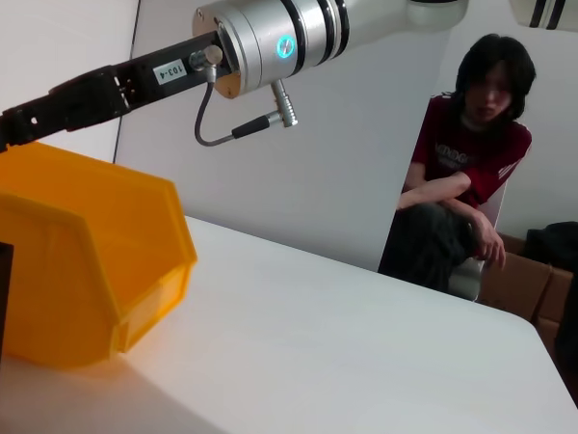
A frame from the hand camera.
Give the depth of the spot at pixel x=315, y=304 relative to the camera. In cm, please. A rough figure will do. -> Approximately 63 cm.
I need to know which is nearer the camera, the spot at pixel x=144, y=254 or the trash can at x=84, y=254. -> The trash can at x=84, y=254.
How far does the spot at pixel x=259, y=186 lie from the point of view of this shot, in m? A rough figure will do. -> Approximately 0.82 m.
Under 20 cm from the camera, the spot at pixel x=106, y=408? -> No.
